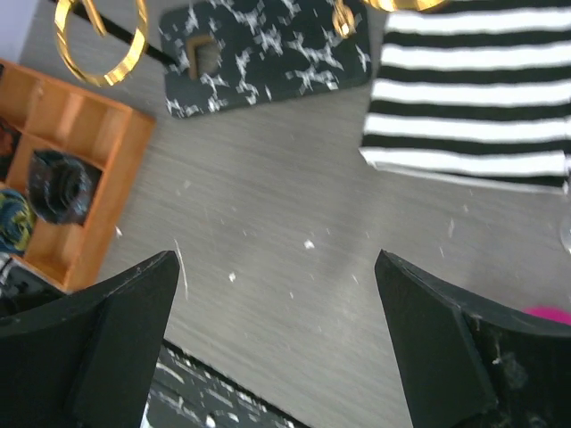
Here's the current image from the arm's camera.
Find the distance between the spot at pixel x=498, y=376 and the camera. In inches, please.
Estimated at 2.6 inches.
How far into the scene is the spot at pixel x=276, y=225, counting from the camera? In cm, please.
Approximately 42.4 centimeters.
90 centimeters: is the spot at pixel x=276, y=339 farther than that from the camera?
nope
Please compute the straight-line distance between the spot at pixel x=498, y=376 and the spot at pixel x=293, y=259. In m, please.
The distance is about 0.350 meters.
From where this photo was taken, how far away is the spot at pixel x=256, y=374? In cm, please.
Close to 42.0 centimeters.
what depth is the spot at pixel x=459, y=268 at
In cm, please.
Maybe 35.8 centimeters.
